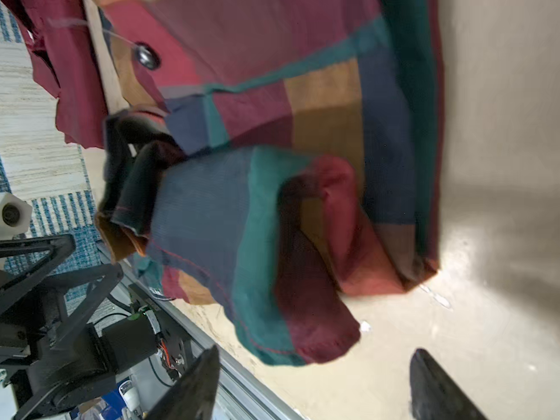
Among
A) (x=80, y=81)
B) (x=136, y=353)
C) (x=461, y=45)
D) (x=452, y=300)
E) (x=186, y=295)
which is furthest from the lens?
(x=136, y=353)

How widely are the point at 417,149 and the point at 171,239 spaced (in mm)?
129

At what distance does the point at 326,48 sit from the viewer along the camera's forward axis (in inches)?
3.94

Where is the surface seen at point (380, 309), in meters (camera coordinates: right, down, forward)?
(0.053, 0.048, 0.145)

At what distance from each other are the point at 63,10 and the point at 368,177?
40.9 cm

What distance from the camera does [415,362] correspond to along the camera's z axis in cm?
8.6

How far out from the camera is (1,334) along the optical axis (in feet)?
0.83

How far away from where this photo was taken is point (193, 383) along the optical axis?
8.0 centimetres

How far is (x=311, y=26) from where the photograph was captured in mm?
98

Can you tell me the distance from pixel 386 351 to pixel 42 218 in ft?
2.29

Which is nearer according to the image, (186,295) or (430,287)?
(430,287)

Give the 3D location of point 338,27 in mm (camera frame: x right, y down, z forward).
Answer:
(20, -58, 95)

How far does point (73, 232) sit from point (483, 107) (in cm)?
75.4

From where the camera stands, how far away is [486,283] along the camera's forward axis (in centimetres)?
10.3

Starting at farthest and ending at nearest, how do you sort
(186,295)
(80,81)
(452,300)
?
1. (80,81)
2. (186,295)
3. (452,300)

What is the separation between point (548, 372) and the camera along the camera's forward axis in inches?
3.71

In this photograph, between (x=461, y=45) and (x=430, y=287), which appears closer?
(x=461, y=45)

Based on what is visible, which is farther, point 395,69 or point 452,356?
point 452,356

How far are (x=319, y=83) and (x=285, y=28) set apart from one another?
0.83 inches

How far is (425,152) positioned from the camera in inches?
4.07

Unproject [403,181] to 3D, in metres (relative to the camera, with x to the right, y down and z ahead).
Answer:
(0.049, -0.010, 0.107)

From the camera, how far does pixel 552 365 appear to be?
93mm

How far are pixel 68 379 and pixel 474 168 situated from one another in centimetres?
43.8
